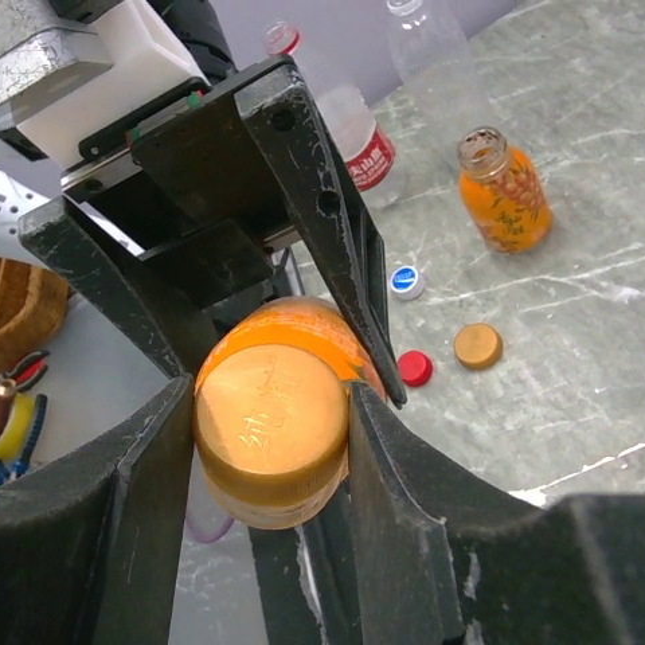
(1) For a two-finger grasp, how wide is the gold-orange cap at (269, 415)?
Solution: about 35 millimetres
(2) Need to know the nearer one: the gold-orange cap at (269, 415) or the red cap at (415, 366).
Solution: the gold-orange cap
